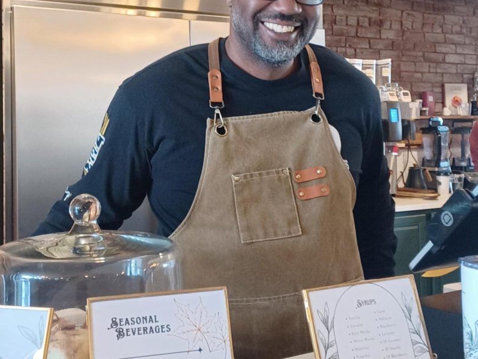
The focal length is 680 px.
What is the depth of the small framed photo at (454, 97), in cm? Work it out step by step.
Opposite edges: (456, 83), (456, 115)
Physical size ≈ 21.2 cm
Size in the image = 115 - 83 = 32 px
Distance from the camera = focal length * physical size / size in the image = 680 * 21.2 / 32 = 450.5 cm
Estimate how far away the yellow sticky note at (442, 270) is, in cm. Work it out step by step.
Opposite edges: (421, 275), (458, 268)
Physical size ≈ 6.2 cm
Size in the image = sqrt((458 - 421)^2 + (275 - 268)^2) = 38 px
Distance from the camera = focal length * physical size / size in the image = 680 * 6.2 / 38 = 110.9 cm
